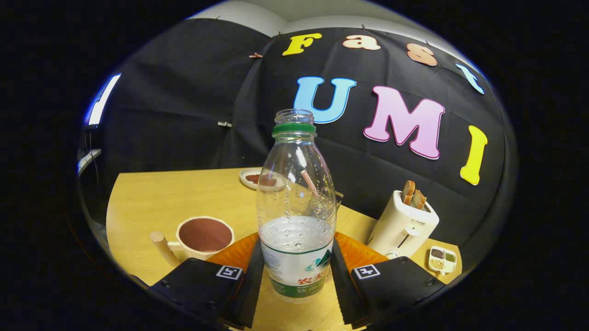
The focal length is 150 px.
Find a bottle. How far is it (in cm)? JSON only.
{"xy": [295, 196], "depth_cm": 8.9}
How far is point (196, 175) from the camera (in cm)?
51.4
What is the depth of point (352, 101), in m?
0.584
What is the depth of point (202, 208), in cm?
32.9
